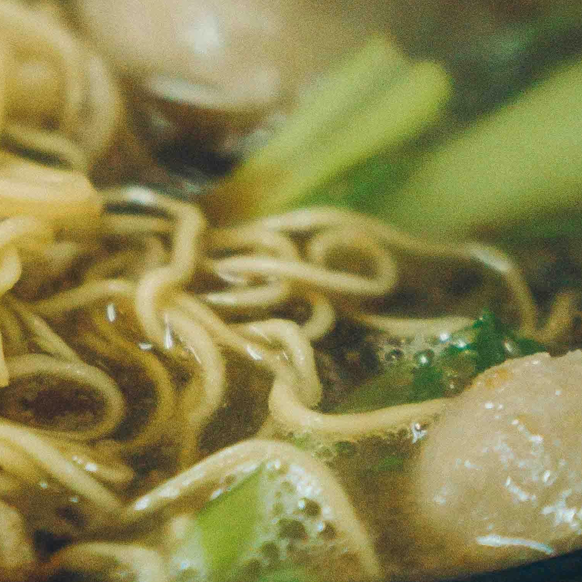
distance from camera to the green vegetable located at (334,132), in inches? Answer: 11.0 inches.
